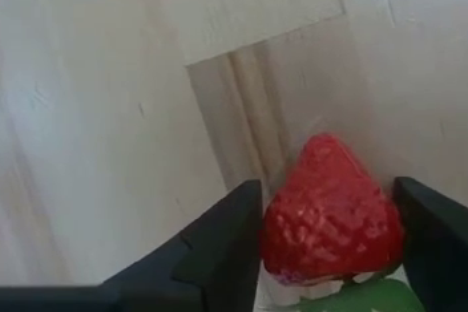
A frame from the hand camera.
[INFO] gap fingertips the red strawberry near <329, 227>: 0.02 m
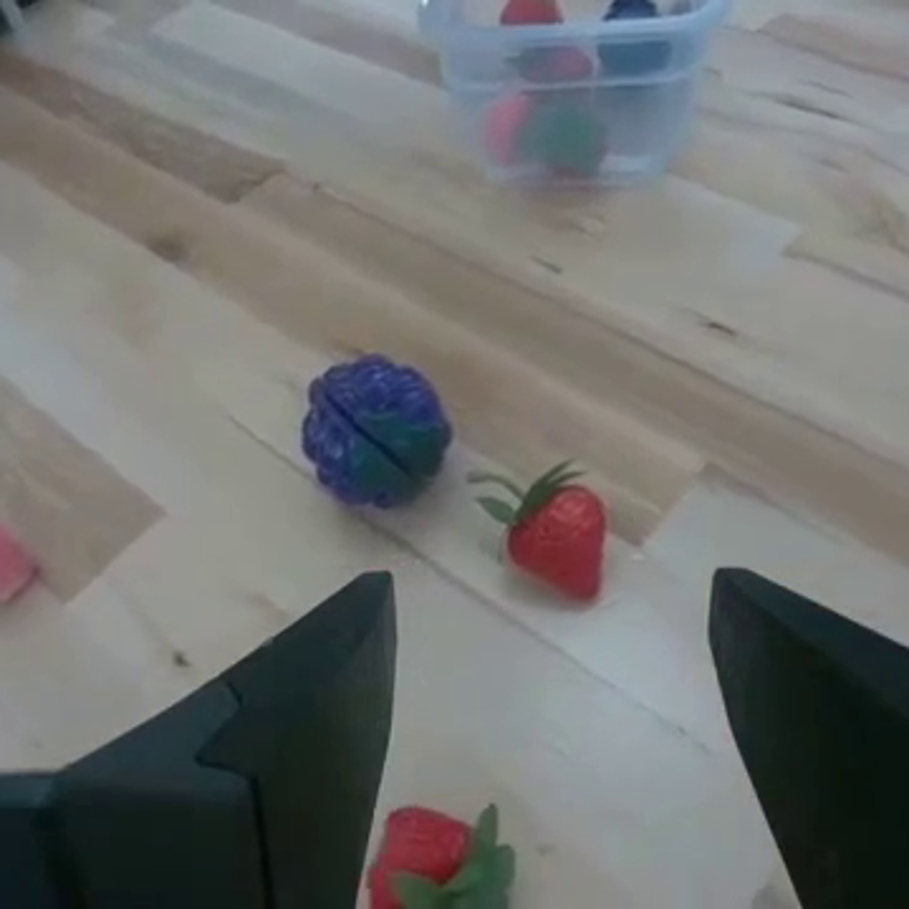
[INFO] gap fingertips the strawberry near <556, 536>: 0.14 m
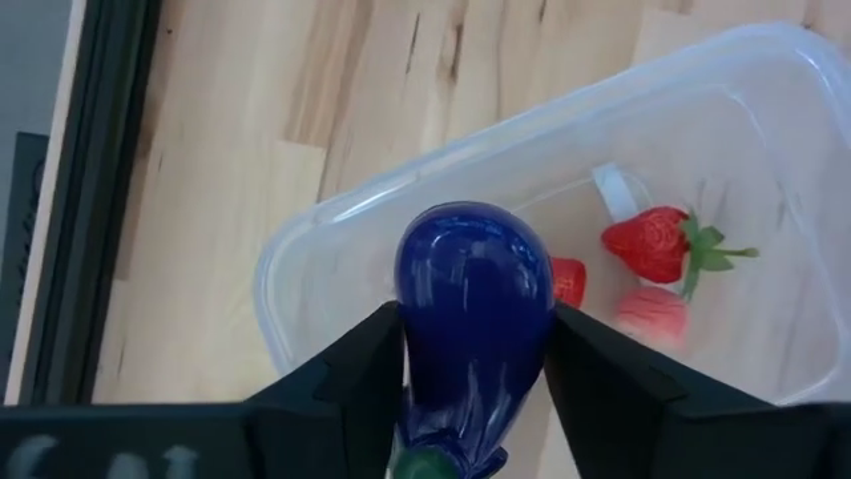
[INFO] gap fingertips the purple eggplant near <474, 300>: 0.02 m
